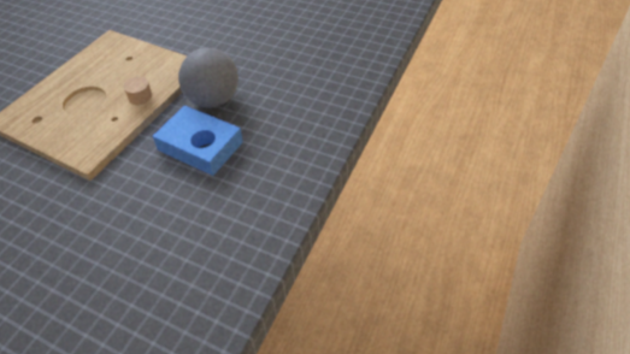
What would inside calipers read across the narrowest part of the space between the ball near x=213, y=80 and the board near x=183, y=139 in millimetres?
7
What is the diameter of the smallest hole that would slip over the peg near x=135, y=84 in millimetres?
24
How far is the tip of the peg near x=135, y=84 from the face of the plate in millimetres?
16
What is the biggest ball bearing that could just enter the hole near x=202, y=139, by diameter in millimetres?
22
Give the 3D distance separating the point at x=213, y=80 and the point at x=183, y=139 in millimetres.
60
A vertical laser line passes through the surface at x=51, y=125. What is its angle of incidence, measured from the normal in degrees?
0
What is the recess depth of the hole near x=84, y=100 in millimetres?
5
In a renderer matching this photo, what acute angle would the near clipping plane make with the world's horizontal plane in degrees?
39
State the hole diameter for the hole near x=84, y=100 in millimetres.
43
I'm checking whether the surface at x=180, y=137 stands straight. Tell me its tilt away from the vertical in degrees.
90
